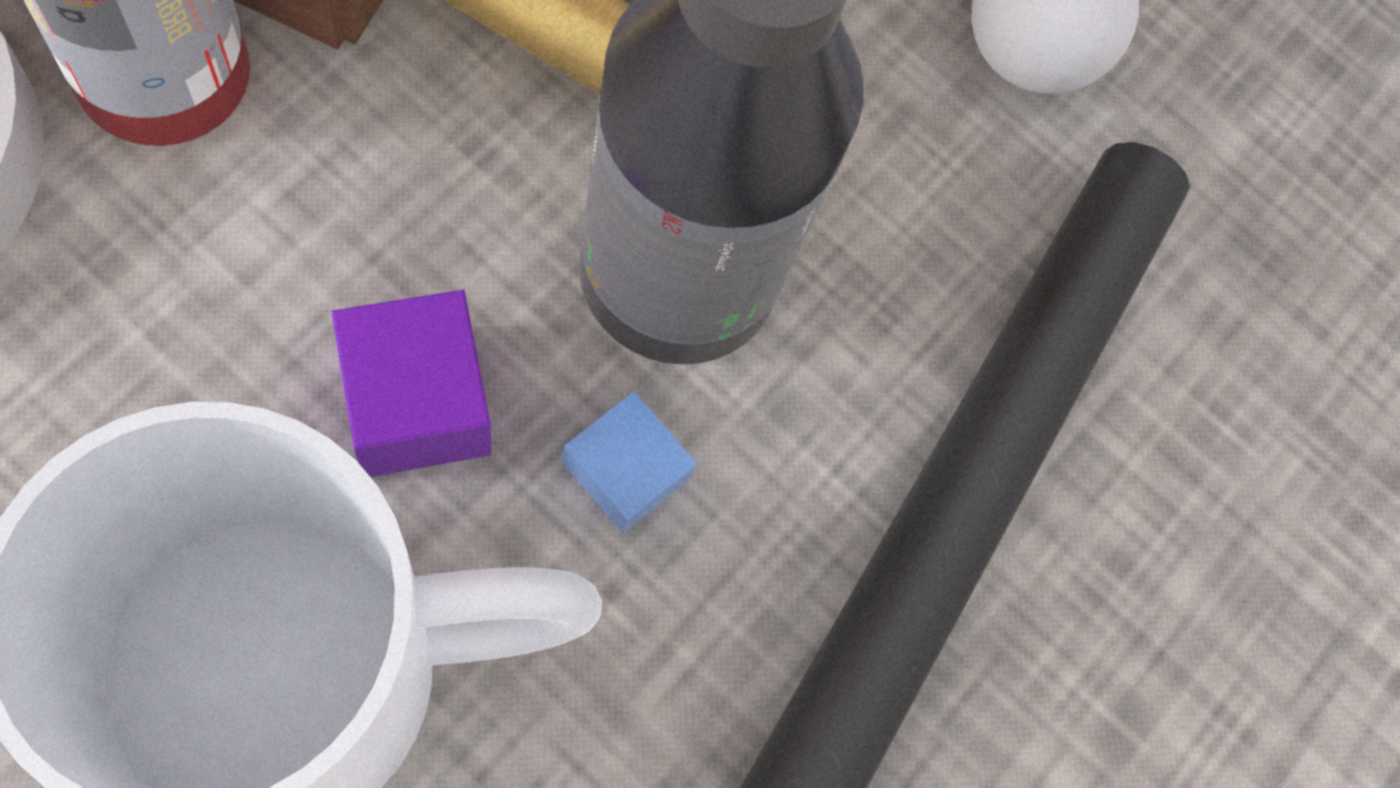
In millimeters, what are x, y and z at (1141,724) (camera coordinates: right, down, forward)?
(108, 81, 366)

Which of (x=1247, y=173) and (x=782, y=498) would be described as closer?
(x=782, y=498)

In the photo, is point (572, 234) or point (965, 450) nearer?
point (965, 450)

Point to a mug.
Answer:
[234,610]

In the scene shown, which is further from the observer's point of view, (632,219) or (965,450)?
(965,450)

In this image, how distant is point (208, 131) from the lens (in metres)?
0.383

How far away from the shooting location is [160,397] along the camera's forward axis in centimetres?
36.0

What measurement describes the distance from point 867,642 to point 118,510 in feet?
0.535

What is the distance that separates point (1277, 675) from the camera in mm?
374

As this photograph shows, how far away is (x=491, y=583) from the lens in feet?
0.918

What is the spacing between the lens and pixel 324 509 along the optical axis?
327 mm

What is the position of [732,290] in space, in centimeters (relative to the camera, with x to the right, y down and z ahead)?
(0.7, -2.3, 33.5)

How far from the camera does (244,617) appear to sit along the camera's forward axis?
0.343m

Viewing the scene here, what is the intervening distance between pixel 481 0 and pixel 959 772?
0.227 m

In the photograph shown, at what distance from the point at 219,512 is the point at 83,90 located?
4.38 inches

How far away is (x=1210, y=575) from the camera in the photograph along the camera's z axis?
0.380 metres

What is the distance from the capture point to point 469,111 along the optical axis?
395 mm
